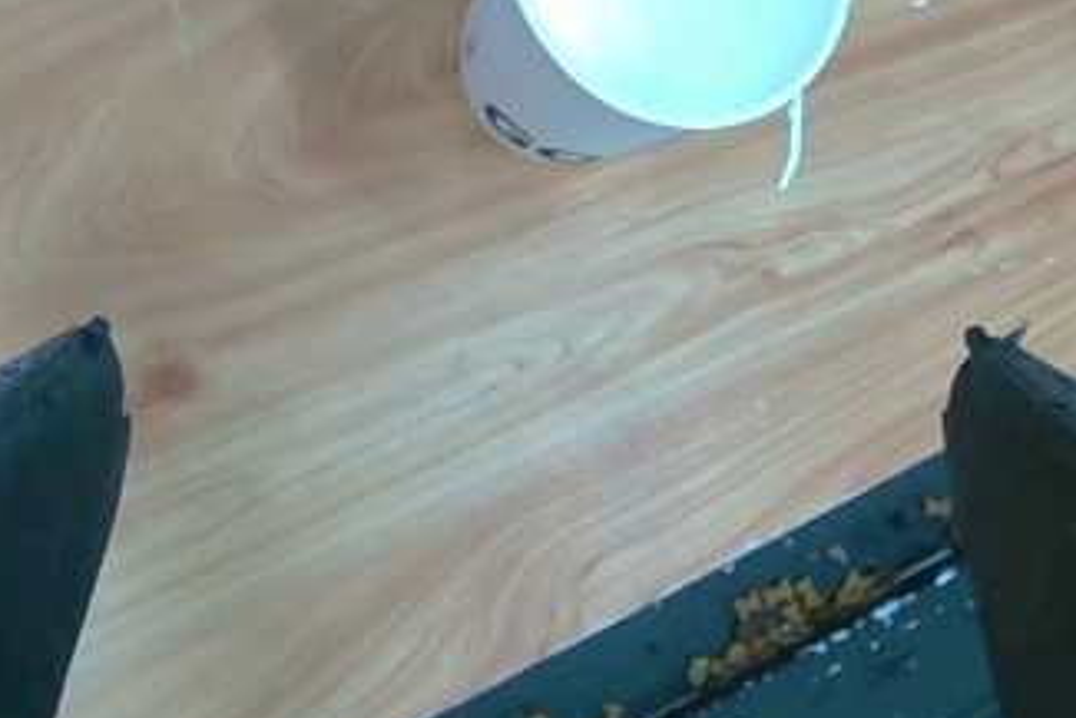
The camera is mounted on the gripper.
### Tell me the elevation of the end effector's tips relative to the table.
The drop is 26.8 cm.

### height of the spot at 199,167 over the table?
Its height is 0.0 cm.

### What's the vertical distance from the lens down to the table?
The camera is at 41.2 cm.

